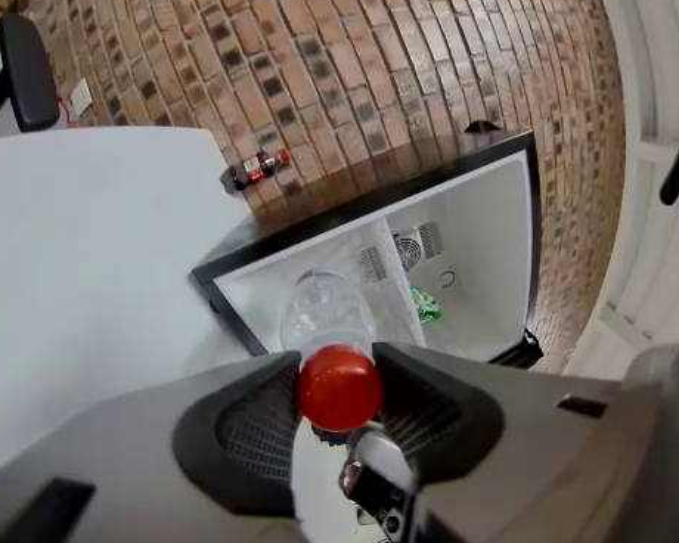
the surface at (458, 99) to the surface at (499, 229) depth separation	13.0cm.
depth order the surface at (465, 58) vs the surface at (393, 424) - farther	The surface at (465, 58).
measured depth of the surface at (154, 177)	23.6cm.
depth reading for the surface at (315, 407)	9.4cm.
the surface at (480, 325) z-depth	45.1cm.
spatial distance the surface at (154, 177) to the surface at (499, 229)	52.0cm.
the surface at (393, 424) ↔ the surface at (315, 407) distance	3.8cm.
